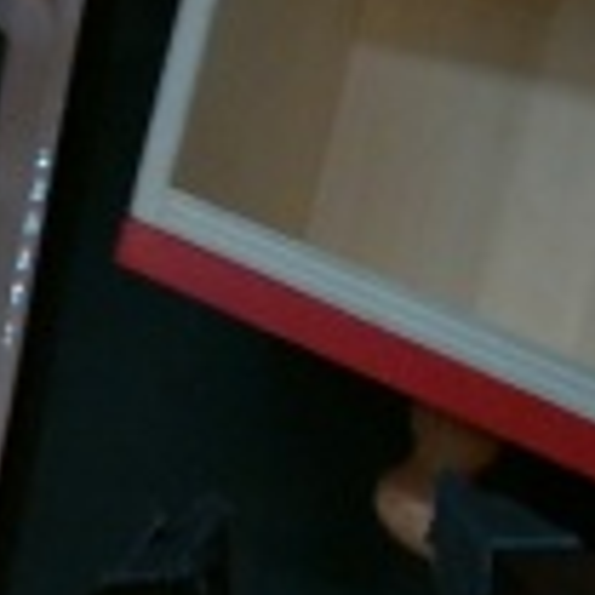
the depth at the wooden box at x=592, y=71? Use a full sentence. The distance from the camera to the wooden box at x=592, y=71 comes out to 22.8 cm.
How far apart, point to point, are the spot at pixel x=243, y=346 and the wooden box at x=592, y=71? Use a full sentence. The distance separating the spot at pixel x=243, y=346 and the wooden box at x=592, y=71 is roughly 10.3 cm.
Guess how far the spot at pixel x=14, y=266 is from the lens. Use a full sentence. The spot at pixel x=14, y=266 appears at a camera distance of 25.5 cm.
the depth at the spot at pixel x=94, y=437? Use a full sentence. From the lens, the spot at pixel x=94, y=437 is about 24.8 cm away.
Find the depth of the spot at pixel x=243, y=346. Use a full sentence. The estimated depth of the spot at pixel x=243, y=346 from the camera is 24.2 cm.
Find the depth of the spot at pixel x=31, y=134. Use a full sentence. The camera sees the spot at pixel x=31, y=134 at a depth of 26.0 cm.
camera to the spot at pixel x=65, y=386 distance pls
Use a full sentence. The camera depth at the spot at pixel x=65, y=386 is 25.2 cm.
